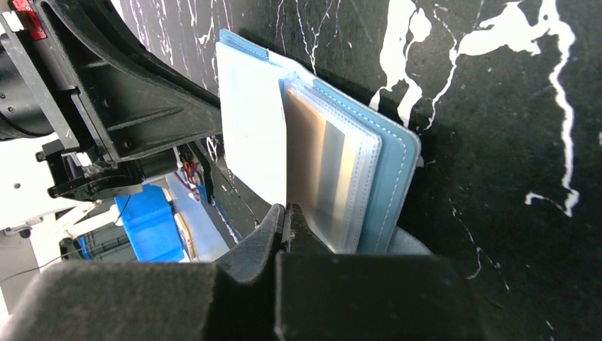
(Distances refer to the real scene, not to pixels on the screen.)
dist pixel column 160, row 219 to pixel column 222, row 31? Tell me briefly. 0.699 meters or so.
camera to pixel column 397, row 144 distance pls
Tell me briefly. Pixel column 397, row 144 sits about 0.101 meters away.
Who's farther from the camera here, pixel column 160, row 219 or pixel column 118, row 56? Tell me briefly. The more distant is pixel column 160, row 219.
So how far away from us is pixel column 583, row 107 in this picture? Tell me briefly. I'd say 0.067 meters.
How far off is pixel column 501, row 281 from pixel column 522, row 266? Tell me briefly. About 0.010 meters apart.
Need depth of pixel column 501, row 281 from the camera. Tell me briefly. Close to 0.096 meters.
